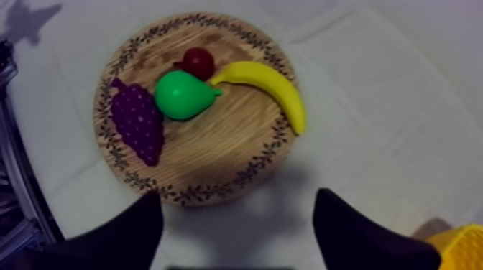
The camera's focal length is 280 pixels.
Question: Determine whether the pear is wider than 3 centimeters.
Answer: Yes.

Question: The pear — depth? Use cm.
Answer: 34.6

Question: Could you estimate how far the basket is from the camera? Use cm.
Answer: 32.0

